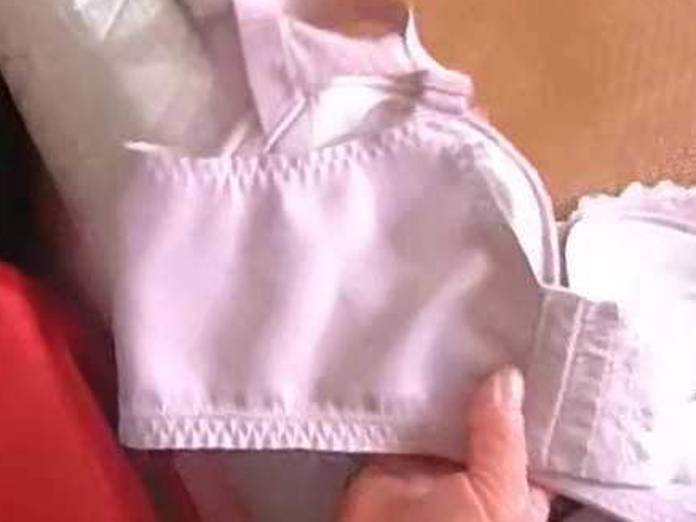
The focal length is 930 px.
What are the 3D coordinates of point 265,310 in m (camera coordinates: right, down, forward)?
(-0.033, 0.019, 0.359)

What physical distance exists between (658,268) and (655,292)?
0.01 meters

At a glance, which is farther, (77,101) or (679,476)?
(77,101)

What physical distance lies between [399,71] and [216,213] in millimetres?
100

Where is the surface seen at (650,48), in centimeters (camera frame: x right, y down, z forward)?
(14.2, -10.3, 48.4)

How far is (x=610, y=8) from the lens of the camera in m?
0.49

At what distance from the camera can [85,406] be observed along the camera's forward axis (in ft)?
1.69

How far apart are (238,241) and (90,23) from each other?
0.19 m

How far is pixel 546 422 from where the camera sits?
0.37m

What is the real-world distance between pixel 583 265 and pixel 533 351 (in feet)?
0.23

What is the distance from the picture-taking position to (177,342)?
1.139 ft

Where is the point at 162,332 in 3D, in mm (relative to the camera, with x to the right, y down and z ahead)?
(-71, 27, 345)

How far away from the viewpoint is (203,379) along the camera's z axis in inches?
13.72

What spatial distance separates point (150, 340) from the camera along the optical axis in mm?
344

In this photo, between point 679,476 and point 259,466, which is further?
point 259,466

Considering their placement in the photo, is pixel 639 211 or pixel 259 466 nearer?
pixel 639 211

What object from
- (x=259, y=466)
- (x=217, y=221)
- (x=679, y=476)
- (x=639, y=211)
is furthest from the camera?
(x=259, y=466)

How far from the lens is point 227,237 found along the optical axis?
0.35 meters

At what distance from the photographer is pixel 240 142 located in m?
0.36

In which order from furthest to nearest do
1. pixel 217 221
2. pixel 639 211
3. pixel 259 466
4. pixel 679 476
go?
pixel 259 466, pixel 639 211, pixel 679 476, pixel 217 221

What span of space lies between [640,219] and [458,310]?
120 mm

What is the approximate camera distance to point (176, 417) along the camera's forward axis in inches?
13.50

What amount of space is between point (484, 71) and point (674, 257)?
121 mm
